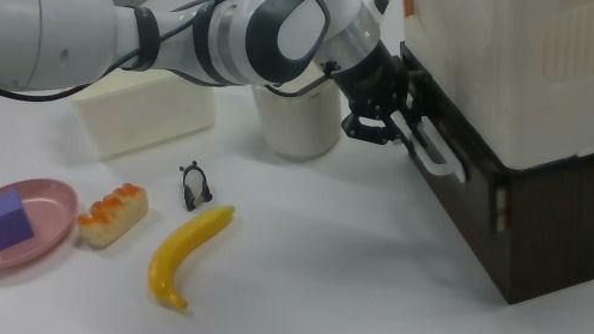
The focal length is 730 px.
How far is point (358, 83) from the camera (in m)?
0.85
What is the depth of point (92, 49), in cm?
58.5
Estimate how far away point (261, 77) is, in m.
0.73
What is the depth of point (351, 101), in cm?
88.0
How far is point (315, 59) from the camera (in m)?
0.83
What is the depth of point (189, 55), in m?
0.79
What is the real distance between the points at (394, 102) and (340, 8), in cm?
15.7
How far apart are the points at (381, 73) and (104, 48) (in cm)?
35.6
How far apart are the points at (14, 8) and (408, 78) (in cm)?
49.1
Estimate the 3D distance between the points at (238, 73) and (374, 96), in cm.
18.6
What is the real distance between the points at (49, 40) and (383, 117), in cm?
45.5
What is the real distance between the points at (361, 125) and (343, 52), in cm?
13.1
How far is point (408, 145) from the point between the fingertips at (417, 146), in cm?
2.4
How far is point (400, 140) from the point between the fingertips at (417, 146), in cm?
3.4
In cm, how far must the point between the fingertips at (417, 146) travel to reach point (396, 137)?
4.7
